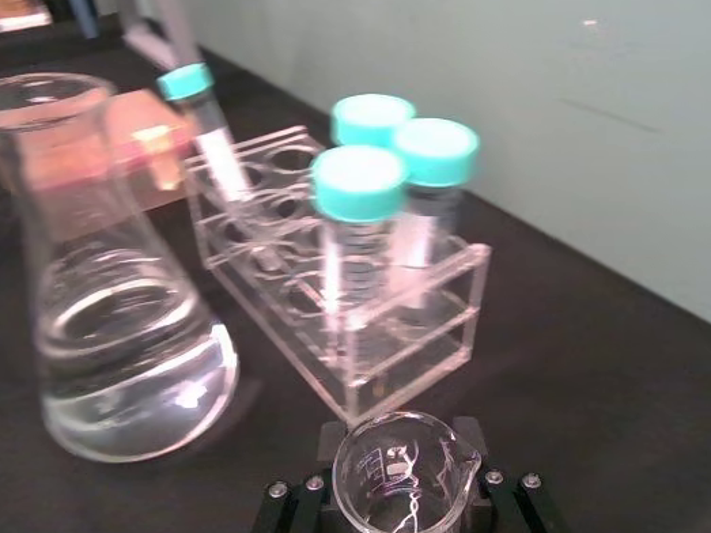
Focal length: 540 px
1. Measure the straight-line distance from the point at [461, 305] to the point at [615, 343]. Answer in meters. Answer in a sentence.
The point at [615, 343] lies at a distance from the point at [461, 305] of about 0.095 meters.
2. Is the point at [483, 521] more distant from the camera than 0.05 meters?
yep
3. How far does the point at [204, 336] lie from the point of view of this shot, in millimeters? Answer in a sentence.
In camera coordinates, the point at [204, 336] has a depth of 241 millimeters.
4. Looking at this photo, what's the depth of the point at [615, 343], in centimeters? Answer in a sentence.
The estimated depth of the point at [615, 343] from the camera is 29.0 centimeters.
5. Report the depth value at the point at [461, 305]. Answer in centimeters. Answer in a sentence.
The point at [461, 305] lies at roughly 26.9 centimeters from the camera.
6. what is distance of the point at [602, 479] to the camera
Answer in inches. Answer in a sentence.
The depth of the point at [602, 479] is 9.1 inches.
